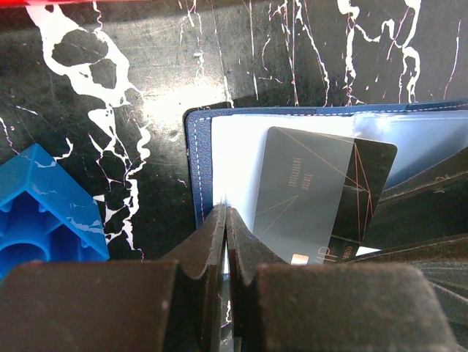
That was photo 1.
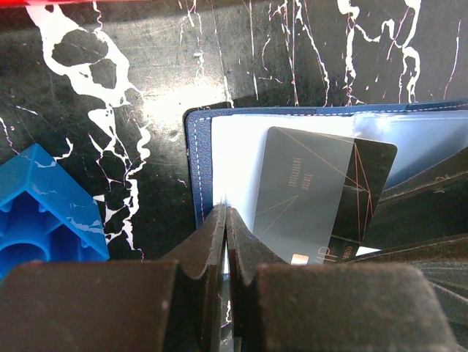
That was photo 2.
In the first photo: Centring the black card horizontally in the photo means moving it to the left.
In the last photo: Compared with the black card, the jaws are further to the left in the image.
